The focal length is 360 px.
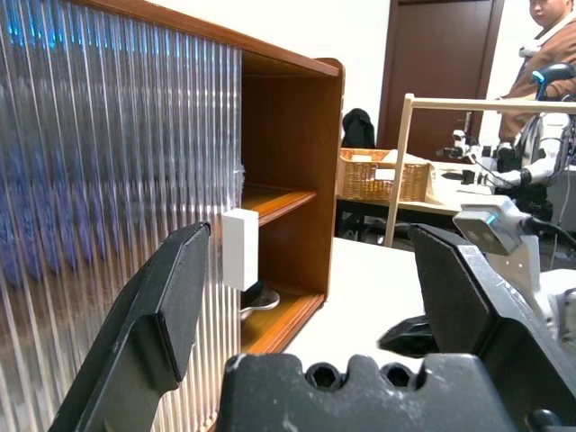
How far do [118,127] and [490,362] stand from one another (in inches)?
7.88

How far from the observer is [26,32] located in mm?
150

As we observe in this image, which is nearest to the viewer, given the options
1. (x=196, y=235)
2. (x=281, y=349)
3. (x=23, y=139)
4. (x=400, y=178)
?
(x=196, y=235)

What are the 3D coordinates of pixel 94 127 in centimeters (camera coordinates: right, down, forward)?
(-10.2, -4.7, 18.4)

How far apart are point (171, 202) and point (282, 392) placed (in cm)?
19.8

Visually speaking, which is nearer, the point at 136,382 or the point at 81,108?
the point at 136,382

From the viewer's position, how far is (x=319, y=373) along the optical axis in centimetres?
6.4

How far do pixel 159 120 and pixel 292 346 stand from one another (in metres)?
0.302

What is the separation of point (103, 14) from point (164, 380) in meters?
0.184

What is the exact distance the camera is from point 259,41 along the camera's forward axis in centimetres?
28.3

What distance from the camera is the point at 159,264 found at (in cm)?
8.2

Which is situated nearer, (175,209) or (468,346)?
(468,346)

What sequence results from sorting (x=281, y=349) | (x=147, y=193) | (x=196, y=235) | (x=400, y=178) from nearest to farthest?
(x=196, y=235) < (x=147, y=193) < (x=281, y=349) < (x=400, y=178)

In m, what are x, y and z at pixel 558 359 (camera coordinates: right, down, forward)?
(0.048, 0.025, 0.062)

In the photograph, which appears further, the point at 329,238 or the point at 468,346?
the point at 329,238

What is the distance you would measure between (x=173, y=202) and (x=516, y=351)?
20.9cm

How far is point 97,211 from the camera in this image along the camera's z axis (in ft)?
0.619

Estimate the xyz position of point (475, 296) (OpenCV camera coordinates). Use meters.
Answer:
(0.040, 0.017, 0.076)

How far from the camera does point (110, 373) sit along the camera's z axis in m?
0.061

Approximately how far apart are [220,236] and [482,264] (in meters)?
0.224

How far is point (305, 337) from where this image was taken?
17.13 inches

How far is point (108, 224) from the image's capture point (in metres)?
0.195

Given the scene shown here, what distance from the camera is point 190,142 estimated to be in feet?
0.802
